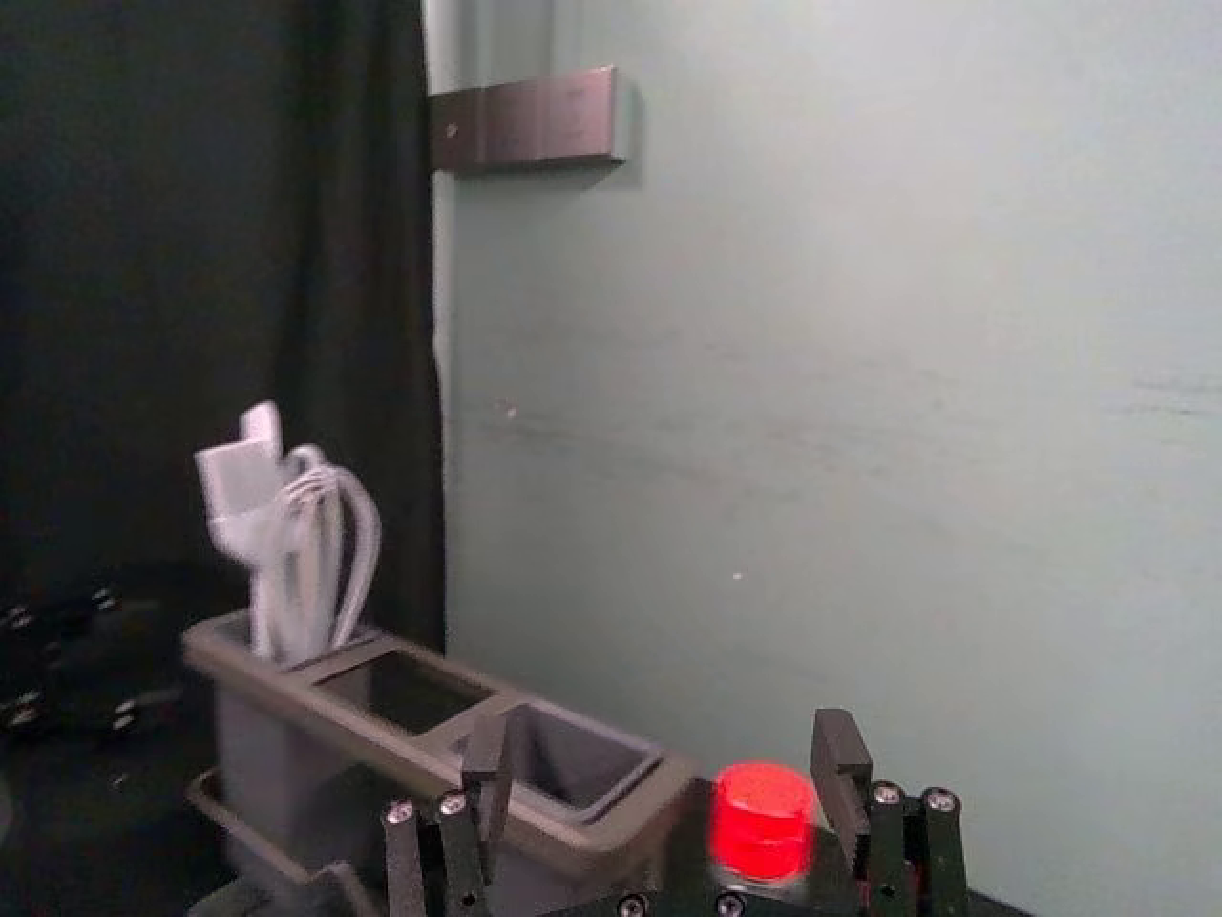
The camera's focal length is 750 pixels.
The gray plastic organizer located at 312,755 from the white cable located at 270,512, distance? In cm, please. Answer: 10.8
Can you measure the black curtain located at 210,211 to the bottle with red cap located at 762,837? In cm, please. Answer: 85.6
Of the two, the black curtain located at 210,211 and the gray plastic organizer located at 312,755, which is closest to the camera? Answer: gray plastic organizer
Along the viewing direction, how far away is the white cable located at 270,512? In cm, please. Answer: 32.6
